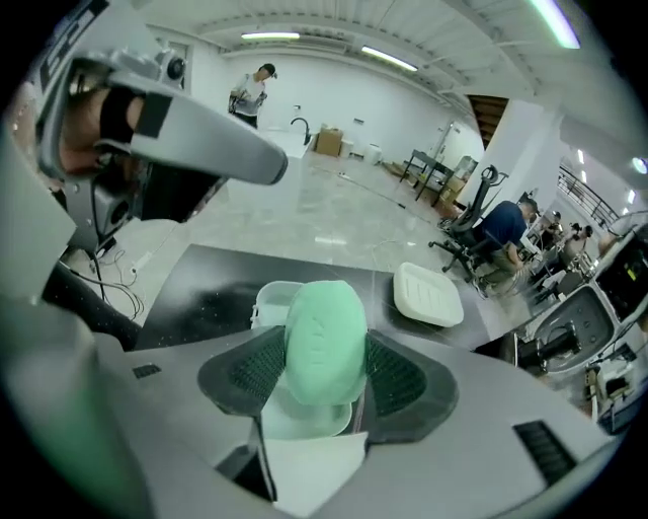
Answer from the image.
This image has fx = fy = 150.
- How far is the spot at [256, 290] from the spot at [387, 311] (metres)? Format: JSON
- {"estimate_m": 0.157}
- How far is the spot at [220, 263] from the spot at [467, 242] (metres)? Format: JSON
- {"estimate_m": 1.956}
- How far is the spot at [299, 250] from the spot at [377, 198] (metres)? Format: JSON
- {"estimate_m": 1.699}
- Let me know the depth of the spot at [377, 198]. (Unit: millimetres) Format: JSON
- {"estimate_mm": 2279}
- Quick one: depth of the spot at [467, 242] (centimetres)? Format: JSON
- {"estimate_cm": 127.2}
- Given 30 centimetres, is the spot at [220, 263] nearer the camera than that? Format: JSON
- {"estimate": true}
